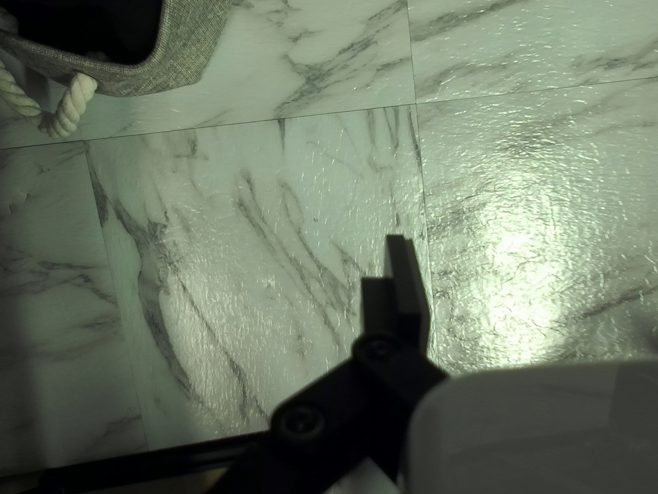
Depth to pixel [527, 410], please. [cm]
6.8
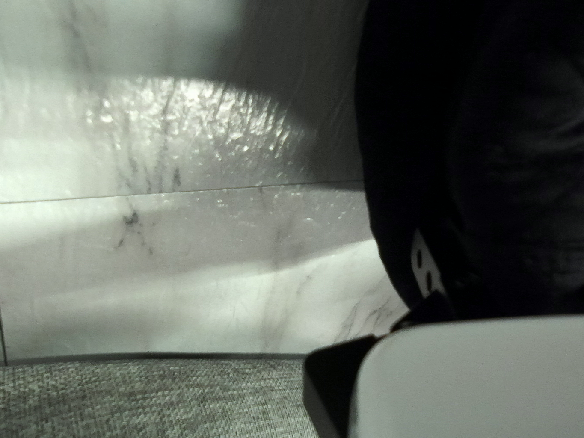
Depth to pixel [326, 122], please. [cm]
17.2
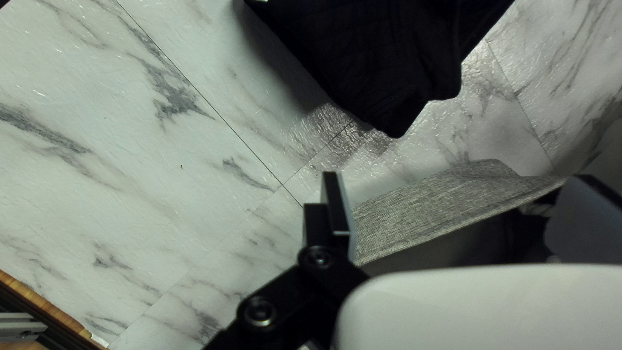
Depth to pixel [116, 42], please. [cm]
36.6
